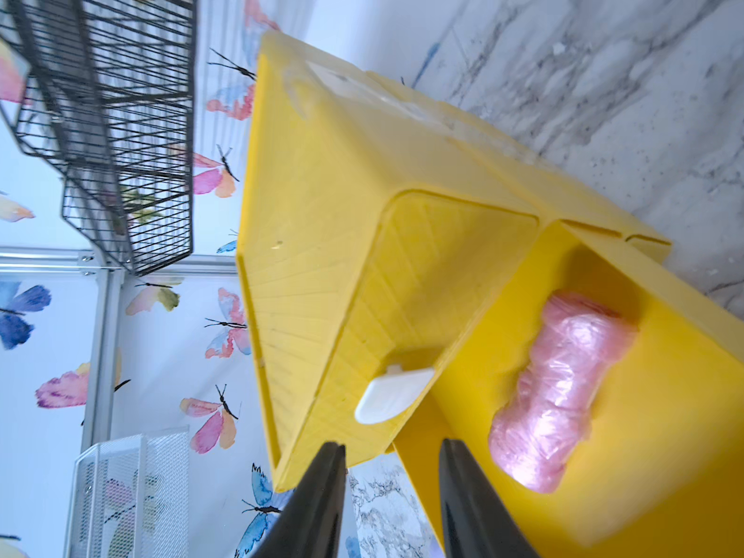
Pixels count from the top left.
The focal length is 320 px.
The lateral offset of the pink roll @ <539, 426> from the gripper fingertips is 82 mm right.
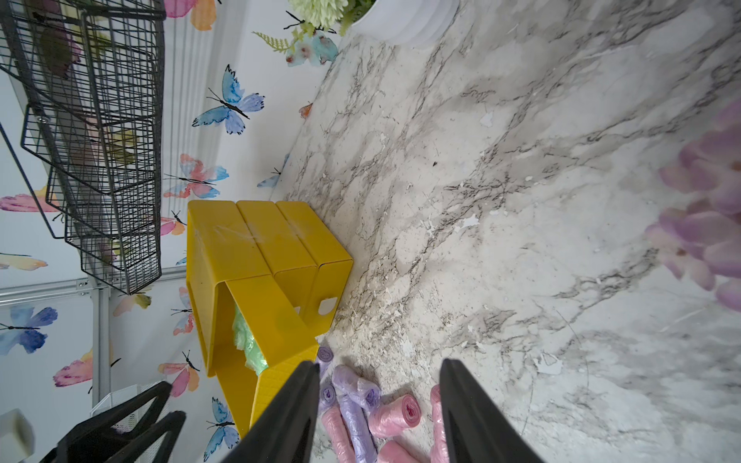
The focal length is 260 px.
The lateral offset of the pink roll @ <395, 417> from the gripper fingertips is 31 mm right.
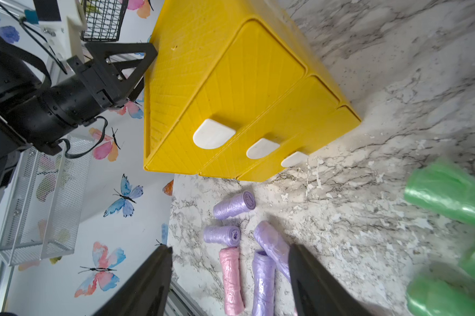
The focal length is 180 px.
The lateral offset of the green roll @ <435, 193> from the gripper fingertips is 191 mm right.
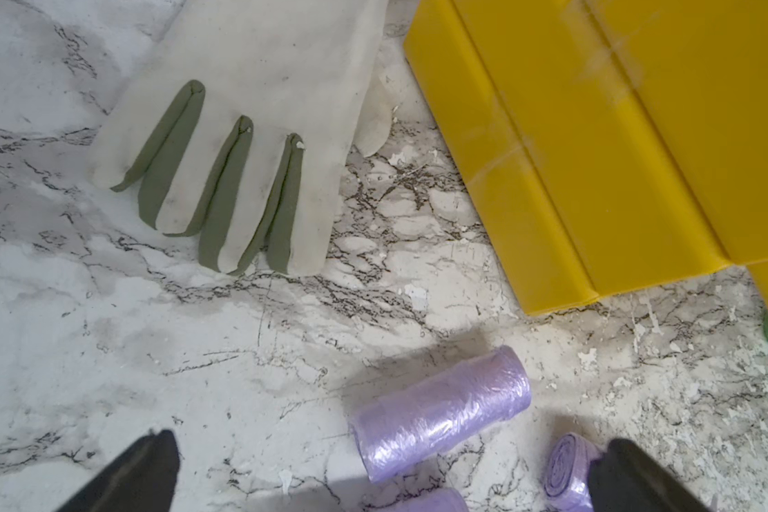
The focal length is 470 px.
The lateral offset of the yellow drawer @ <638, 229> from the gripper fingertips is 111 mm right.
